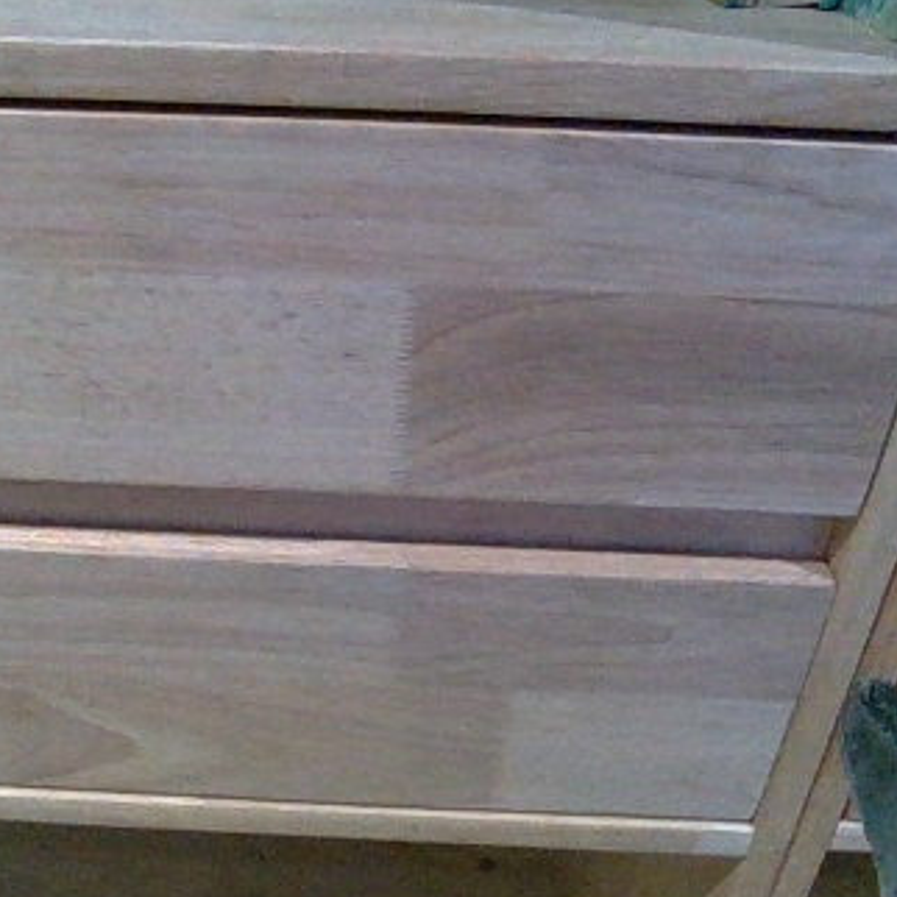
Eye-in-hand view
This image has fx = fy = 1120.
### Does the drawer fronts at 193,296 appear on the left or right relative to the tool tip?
Left.

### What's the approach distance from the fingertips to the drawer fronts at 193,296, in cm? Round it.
26 centimeters.

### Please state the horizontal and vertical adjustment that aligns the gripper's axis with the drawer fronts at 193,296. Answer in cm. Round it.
4 centimeters left, 6 centimeters down.

